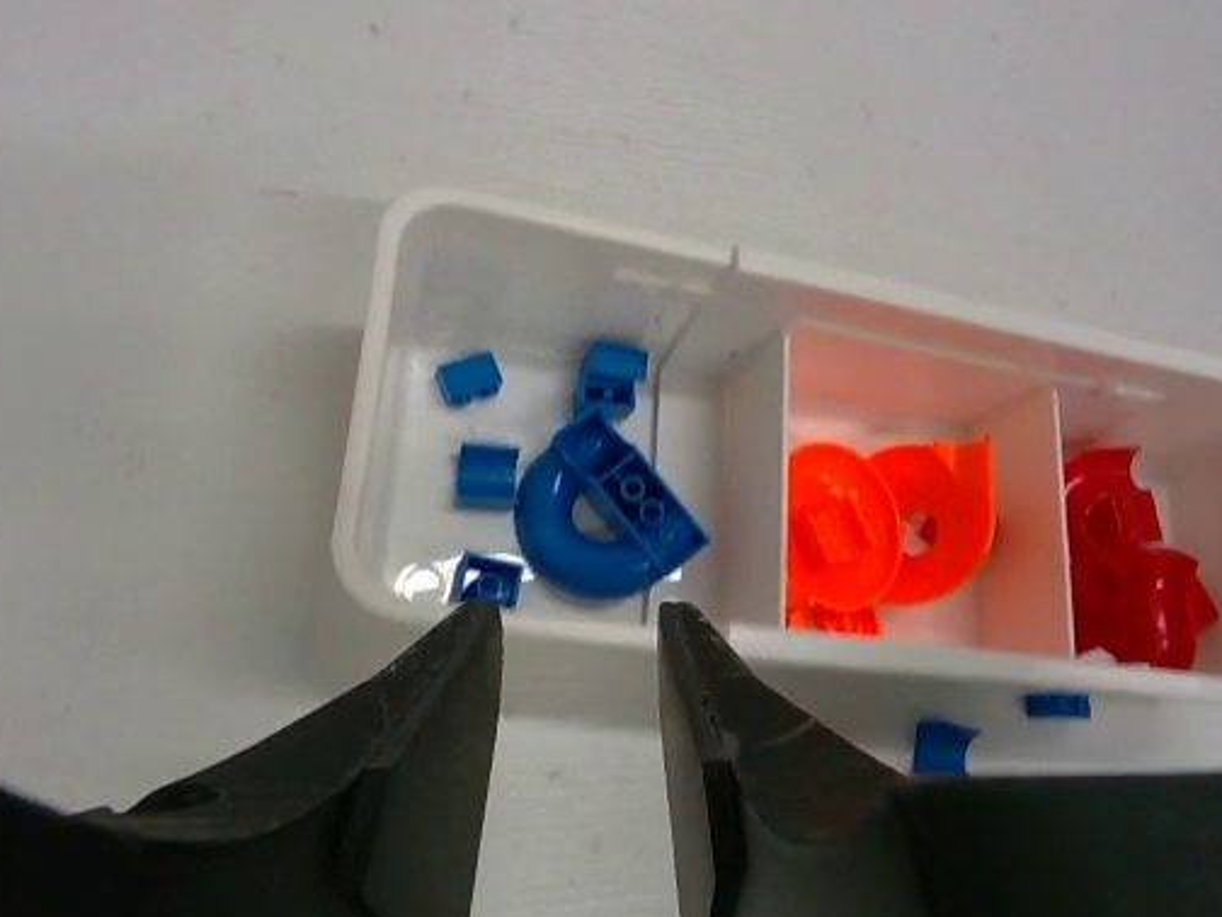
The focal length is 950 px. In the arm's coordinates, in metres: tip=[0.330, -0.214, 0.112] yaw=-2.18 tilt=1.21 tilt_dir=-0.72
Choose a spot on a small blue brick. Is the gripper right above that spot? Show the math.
Small blue brick: at (944, 741)
Where the gripper would land: (487, 699)
Gap right in the picture ≈ 0.133 m
Gap up in the picture ≈ -0.009 m
Picture right, in the arm's axes = (cos(yaw), sin(yaw)) = (cos(-2.18), sin(-2.18)) = (-0.572, -0.820)
Picture up, in the arm's axes = (-sin(yaw), cos(yaw)) = (0.820, -0.572)
Move = gap right × picture right + gap up × picture up = 0.133 × (-0.572, -0.820) + (-0.009) × (0.820, -0.572) = (-0.083, -0.104) m
Target = tip + move = (0.330, -0.214) + (-0.083, -0.104) = (0.247, -0.318) m
Length of the move = √((-0.083)² + (-0.104)²) = 0.133 m
Lined up (within 0.02 m)? 0.133 ≥ 0.02, so no
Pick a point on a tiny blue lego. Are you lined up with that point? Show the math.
Tiny blue lego: at (469, 377)
Where the gripper would land: (487, 699)
Gap right in the picture ≈ -0.011 m
Gap up in the picture ≈ 0.085 m
Picture right, in the arm's axes = (cos(yaw), sin(yaw)) = (cos(-2.18), sin(-2.18)) = (-0.572, -0.820)
Picture up, in the arm's axes = (-sin(yaw), cos(yaw)) = (0.820, -0.572)
Move = gap right × picture right + gap up × picture up = -0.011 × (-0.572, -0.820) + 0.085 × (0.820, -0.572) = (0.076, -0.040) m
Target = tip + move = (0.330, -0.214) + (0.076, -0.040) = (0.406, -0.254) m
Length of the move = √(0.076² + (-0.040)²) = 0.086 m
Lined up (within 0.02 m)? 0.086 ≥ 0.02, so no
